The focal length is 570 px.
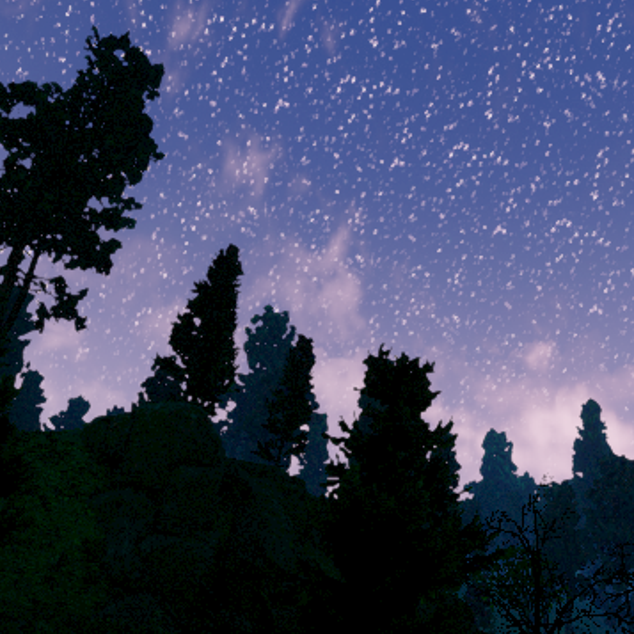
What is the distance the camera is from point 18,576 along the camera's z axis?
76.3ft

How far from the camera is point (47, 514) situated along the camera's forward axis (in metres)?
26.0

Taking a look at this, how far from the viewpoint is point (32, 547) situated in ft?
80.4

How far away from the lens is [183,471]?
2862 centimetres

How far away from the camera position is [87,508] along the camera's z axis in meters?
27.0

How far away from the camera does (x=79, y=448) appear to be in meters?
30.7

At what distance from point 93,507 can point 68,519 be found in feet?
3.65

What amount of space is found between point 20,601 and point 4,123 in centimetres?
4129

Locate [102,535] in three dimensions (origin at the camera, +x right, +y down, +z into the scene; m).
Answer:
(-9.18, 9.57, 26.08)

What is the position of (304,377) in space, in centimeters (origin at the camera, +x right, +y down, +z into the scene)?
(-97, 625, 5878)

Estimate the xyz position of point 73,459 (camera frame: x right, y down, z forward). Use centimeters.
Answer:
(-1177, 707, 2983)

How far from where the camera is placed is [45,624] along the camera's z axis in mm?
18212

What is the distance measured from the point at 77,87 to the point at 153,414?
1580 inches

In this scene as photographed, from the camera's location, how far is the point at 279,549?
91.9 ft

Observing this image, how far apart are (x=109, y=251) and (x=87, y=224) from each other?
3.07m

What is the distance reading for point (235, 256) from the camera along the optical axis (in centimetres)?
4585
